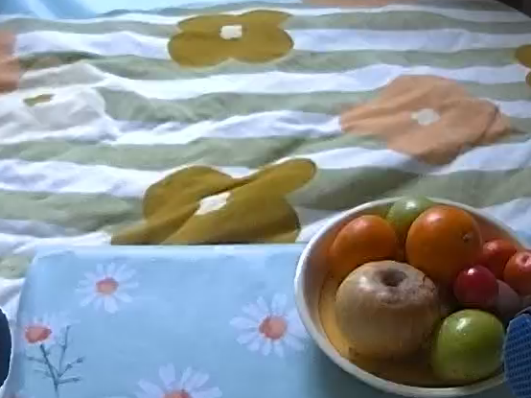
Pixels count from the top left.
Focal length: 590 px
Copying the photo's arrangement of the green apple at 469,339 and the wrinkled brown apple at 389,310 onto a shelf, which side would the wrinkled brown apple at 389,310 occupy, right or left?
left
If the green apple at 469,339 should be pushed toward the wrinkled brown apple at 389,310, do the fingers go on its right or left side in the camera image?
right
